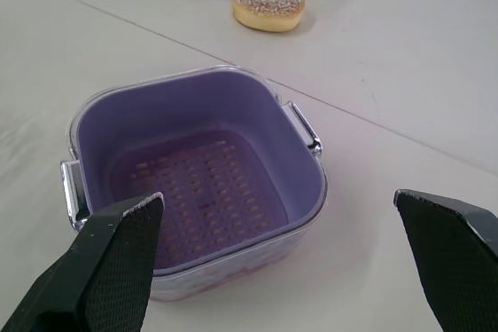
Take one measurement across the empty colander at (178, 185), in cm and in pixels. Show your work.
Actual size: about 16.1 cm
Opposite edges: (68, 211), (321, 153)
Size in the image = sqrt((321 - 68)^2 + (211 - 153)^2) = 260 px
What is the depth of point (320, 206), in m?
0.20
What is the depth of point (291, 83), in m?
0.39
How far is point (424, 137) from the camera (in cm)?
36.1
